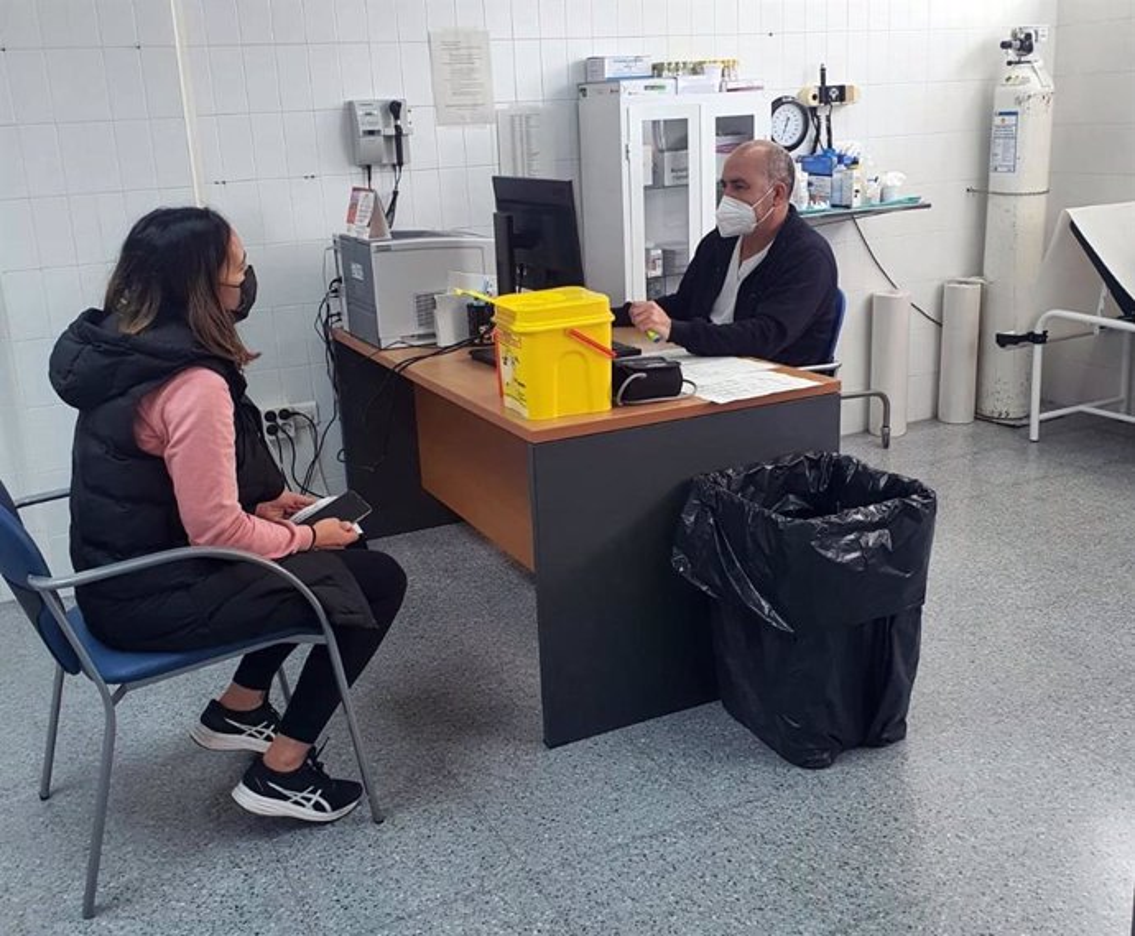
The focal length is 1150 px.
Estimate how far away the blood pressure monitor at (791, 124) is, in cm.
444.1
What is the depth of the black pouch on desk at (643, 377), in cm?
252.0
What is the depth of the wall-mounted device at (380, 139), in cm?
374.5
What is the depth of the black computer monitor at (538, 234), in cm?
308.8
